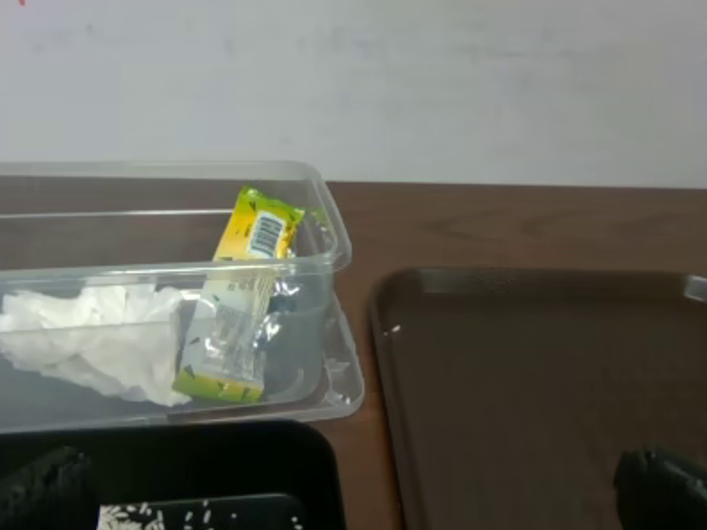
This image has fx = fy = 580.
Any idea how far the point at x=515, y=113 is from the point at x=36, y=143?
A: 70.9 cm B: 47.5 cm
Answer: B
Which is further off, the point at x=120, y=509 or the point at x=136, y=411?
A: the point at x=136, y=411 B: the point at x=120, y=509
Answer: A
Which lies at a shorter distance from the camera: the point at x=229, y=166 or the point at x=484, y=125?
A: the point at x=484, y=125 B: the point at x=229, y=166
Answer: B
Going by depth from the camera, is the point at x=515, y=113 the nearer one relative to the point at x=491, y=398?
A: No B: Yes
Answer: A
